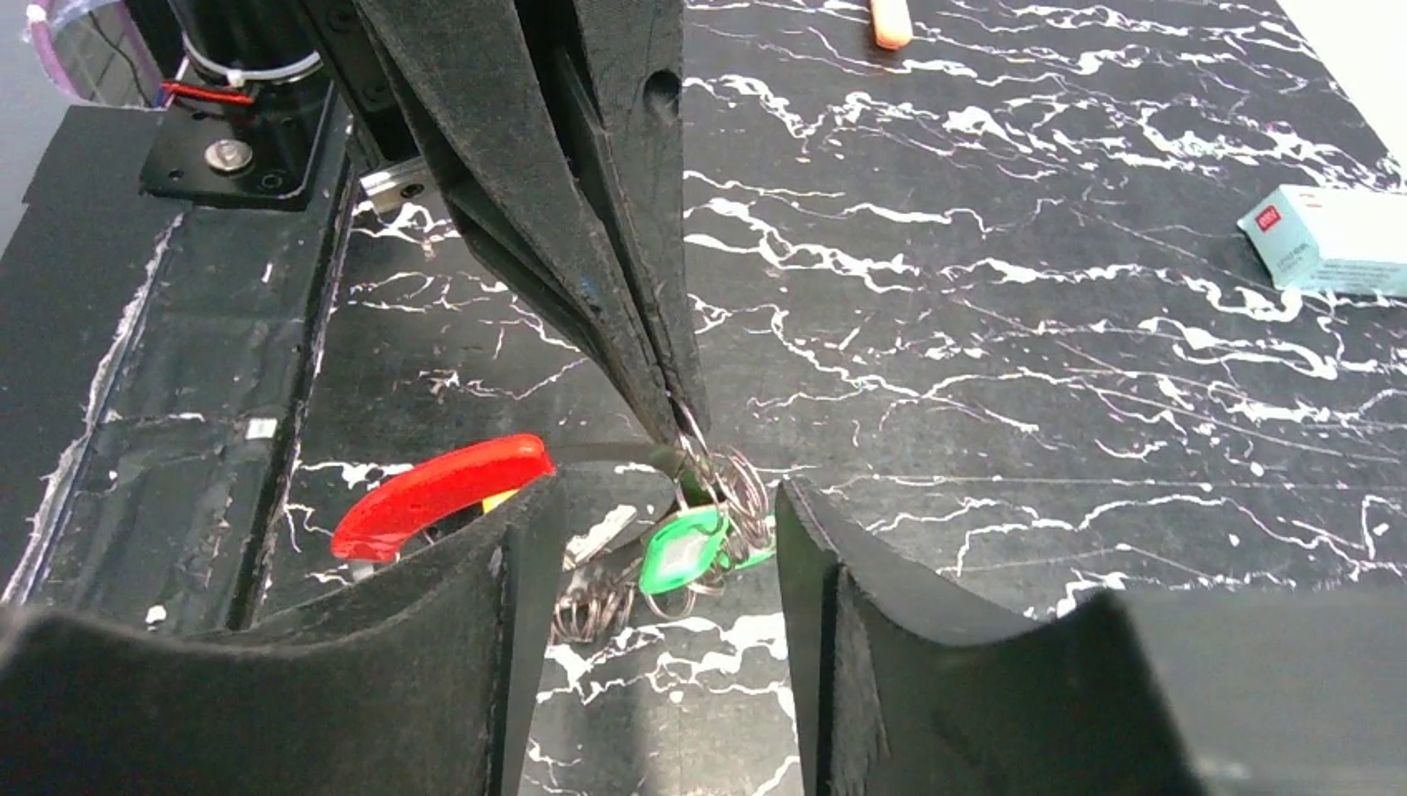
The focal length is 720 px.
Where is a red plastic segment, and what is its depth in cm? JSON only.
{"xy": [490, 468], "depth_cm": 17.1}
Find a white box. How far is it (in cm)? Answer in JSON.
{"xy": [1326, 232], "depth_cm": 41.2}
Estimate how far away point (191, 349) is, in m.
0.292
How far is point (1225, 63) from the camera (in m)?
0.554
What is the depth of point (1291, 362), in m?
0.401
